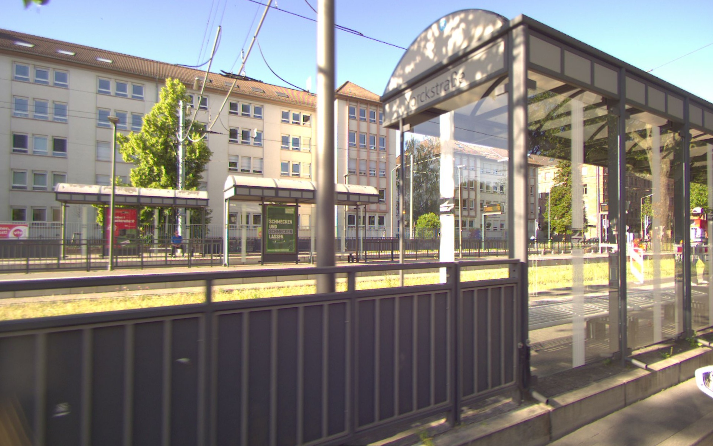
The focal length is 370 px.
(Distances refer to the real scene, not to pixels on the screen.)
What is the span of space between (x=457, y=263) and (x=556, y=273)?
12.2m

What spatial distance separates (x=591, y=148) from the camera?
6.39 m

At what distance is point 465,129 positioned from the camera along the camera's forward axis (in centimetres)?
484

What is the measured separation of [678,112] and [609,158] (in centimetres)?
150

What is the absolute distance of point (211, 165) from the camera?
138ft

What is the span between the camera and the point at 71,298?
7.79 m

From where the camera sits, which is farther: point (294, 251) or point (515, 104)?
point (294, 251)

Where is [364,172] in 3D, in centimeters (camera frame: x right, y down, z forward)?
(62, -638, 4580)

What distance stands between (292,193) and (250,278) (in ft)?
10.9

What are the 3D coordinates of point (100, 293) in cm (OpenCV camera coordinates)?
(-582, 147, 824)

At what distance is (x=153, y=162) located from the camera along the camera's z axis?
2996 cm

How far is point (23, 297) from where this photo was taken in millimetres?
8102

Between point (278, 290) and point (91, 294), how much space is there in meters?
4.18

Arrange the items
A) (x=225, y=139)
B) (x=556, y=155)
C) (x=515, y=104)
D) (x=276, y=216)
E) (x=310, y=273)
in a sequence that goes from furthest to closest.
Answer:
(x=225, y=139), (x=276, y=216), (x=310, y=273), (x=556, y=155), (x=515, y=104)

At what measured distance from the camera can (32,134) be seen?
34385mm

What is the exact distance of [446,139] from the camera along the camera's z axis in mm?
3184

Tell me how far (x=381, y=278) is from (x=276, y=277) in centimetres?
333

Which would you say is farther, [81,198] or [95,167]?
[95,167]

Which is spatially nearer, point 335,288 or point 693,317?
point 693,317

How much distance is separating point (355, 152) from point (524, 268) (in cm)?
4313

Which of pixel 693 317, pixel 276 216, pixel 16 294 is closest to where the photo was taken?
pixel 693 317

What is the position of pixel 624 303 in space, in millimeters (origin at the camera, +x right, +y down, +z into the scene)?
(2687, 753, 3700)

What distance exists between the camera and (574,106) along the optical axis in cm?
298
